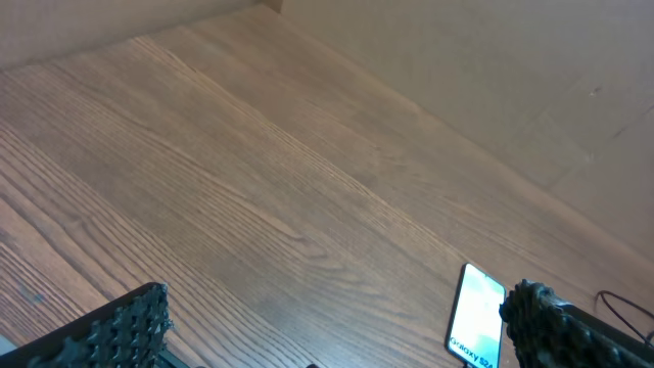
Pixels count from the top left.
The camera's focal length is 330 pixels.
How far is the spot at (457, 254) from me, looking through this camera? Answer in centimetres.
55.5 centimetres
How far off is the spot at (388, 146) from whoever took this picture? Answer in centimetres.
67.5 centimetres
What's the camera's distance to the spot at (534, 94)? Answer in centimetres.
72.0 centimetres
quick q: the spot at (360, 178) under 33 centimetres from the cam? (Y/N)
N
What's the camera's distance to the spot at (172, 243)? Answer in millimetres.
387 millimetres
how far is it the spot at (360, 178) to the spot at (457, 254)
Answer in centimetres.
20.7 centimetres
